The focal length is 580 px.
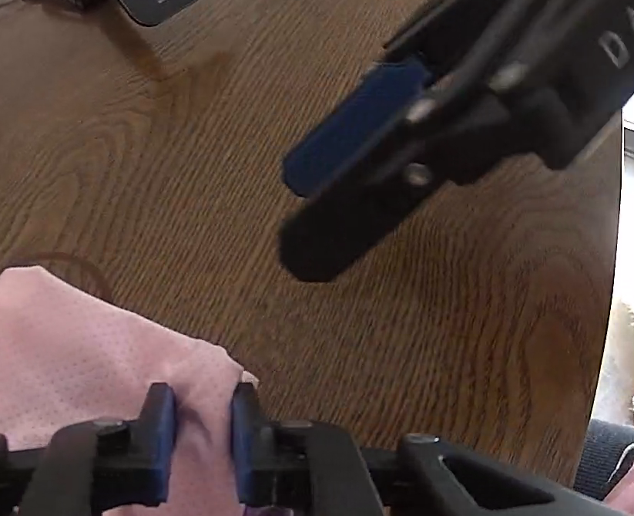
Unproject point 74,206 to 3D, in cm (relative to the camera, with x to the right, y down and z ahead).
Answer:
(-11.2, -2.4, 24.9)

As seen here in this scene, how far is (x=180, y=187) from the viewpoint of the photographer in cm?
25.0

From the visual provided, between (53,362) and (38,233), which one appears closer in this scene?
(53,362)

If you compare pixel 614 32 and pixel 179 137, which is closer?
pixel 614 32

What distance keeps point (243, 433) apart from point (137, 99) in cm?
23.3

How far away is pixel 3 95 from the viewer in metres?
0.323

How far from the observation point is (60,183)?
261 millimetres

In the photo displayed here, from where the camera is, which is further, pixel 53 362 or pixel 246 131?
pixel 246 131

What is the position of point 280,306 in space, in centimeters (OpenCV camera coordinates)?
(-1.3, 1.8, 20.8)

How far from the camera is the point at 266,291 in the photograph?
213mm

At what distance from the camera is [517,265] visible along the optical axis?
0.212 meters

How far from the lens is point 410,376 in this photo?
0.617 feet

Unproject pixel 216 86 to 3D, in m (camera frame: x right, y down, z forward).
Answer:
(-0.052, -0.093, 0.298)

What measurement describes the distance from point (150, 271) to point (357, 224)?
120mm

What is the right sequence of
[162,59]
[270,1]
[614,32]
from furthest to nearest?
[270,1] → [162,59] → [614,32]

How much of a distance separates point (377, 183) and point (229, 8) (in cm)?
28.3

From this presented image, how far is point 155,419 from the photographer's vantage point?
0.114 metres

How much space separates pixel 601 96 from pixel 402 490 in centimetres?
7.8

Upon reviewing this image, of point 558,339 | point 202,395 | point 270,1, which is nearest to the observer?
point 202,395

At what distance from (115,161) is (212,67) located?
0.086m

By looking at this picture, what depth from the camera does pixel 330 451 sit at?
96 mm

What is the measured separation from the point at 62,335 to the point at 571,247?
0.629ft

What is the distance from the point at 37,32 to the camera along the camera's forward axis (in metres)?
0.377
